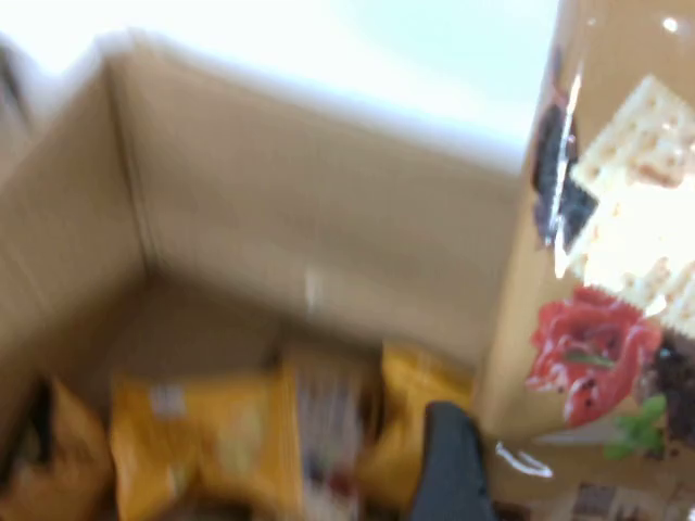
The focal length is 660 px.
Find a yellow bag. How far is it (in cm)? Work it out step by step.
Pixel: (218, 440)
Edges: (113, 453), (298, 441)
Apparent size = √((298 - 113)² + (453 - 441)²) = 185 px
Physical size ≈ 8.7 cm
Depth = focal length · physical size / apparent size = 660 · 8.7 / 185 = 31.0 cm
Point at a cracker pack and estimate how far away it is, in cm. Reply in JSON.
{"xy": [590, 364], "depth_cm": 9.8}
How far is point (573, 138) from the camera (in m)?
0.088
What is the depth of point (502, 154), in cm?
25.5
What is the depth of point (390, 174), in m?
0.276
